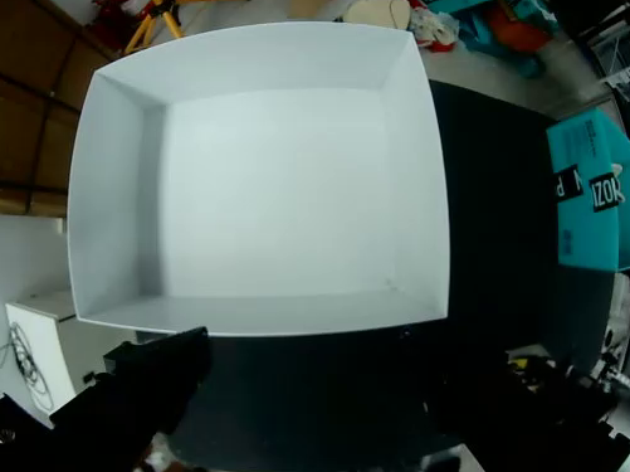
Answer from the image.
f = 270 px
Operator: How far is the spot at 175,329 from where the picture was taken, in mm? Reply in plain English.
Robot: The spot at 175,329 appears at a camera distance of 203 millimeters.
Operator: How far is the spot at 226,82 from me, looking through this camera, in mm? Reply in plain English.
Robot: From where the picture was taken, the spot at 226,82 is about 303 millimeters away.
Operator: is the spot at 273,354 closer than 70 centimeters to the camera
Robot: Yes.
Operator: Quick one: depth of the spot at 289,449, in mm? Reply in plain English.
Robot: Looking through the camera, the spot at 289,449 is about 342 millimeters away.
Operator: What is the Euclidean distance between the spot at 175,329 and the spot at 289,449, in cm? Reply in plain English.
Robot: Measured in 3D, the distance from the spot at 175,329 to the spot at 289,449 is 32.3 centimeters.
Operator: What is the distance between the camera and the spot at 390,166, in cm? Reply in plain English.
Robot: From the viewpoint of this photo, the spot at 390,166 is 34.1 centimeters away.
